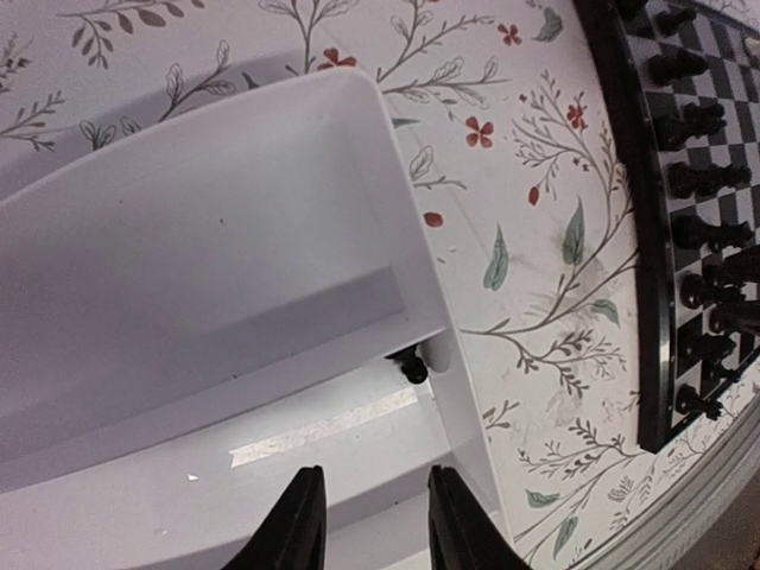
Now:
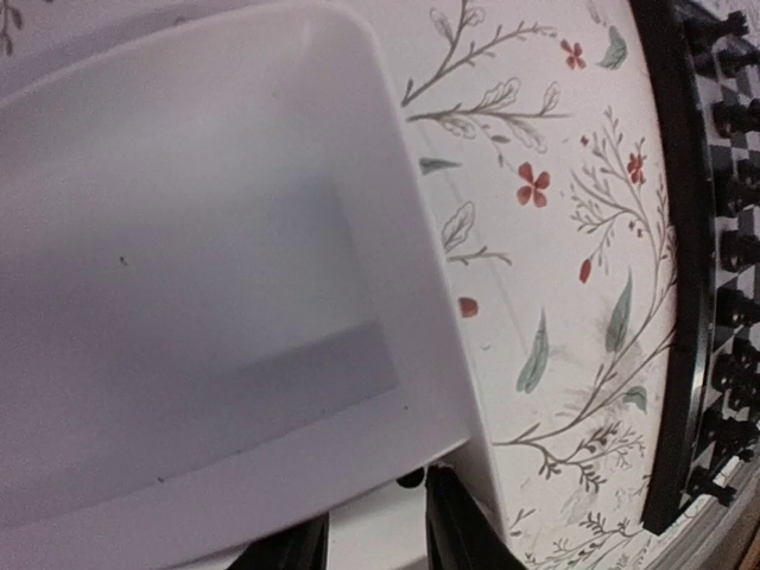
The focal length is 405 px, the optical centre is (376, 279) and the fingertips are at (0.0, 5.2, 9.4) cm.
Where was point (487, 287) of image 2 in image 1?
[448, 206]
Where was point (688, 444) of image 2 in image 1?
[666, 358]
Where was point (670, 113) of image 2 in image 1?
[607, 70]
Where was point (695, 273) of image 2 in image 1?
[644, 200]
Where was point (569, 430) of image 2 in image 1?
[539, 329]
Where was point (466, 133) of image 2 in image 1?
[422, 99]
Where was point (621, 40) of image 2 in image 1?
[557, 17]
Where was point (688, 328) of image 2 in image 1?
[648, 250]
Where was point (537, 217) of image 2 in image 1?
[485, 155]
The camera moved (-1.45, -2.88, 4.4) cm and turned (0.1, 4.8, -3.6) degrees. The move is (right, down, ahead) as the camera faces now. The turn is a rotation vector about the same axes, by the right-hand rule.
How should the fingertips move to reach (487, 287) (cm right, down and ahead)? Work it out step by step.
In image 1: (448, 206)
Lens distortion: small
Corrected for the turn = (448, 206) rotated by (-0.1, -4.8, 3.6) degrees = (418, 211)
Shift in y = 211 - 287 = -76 px
Pixels from centre = 211 - 279 = -68 px
Depth = (focal length * move down - pixels from centre * move ahead) / shift = (405 * (-2.88) - (-68) * 4.4) / (-76) = (-1166.4 - (-299.2)) / (-76) = -867.2 / (-76) = 11.4 cm
Right of the camera = (x - centre x) * depth / focal length = (487 - 376) * 11.4 / 405 = 3.1 cm
Down from the camera = (y - centre y) * depth / focal length = (287 - 279) * 11.4 / 405 = 0.2 cm
From the fingertips = (right, down, depth) - fingertips = (3.1, 0.2, 11.4) - (0.0, 5.2, 9.4) = (3.1, -5.0, 2.0) cm
Would the fingertips close on that exact spot? no
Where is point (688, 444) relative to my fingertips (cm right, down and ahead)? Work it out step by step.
In image 1: (666, 358)
Lens distortion: too large to triangulate
Depth by eye ≈ 14.6 cm
Right of the camera ≈ 15.2 cm
Down from the camera ≈ 8.1 cm
From the fingertips = (right, down, depth) - fingertips = (15.2, 8.1, 14.6) - (0.0, 5.2, 9.4) = (15.2, 2.9, 5.2) cm
Would the fingertips close on that exact spot? no
